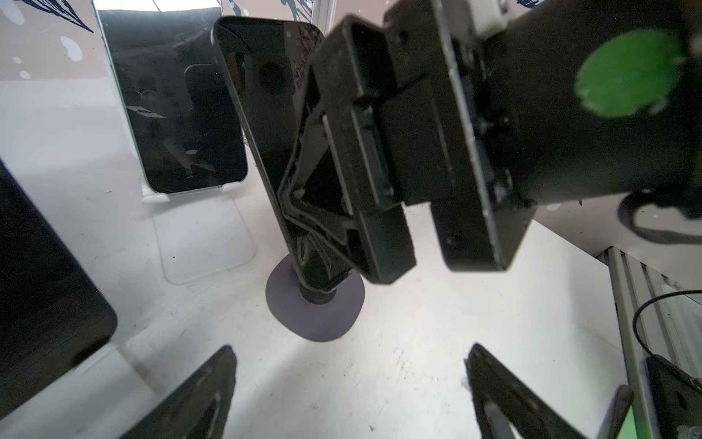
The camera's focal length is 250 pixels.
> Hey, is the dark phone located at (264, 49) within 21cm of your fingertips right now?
yes
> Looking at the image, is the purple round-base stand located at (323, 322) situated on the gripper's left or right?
Going by the photo, left.
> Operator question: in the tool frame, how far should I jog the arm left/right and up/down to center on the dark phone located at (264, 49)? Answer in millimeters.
The gripper should go 45mm left and 103mm up.
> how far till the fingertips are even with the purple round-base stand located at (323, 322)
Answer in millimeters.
Approximately 79mm.
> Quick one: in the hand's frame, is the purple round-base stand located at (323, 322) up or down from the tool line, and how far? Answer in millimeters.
You'd move 73mm down.
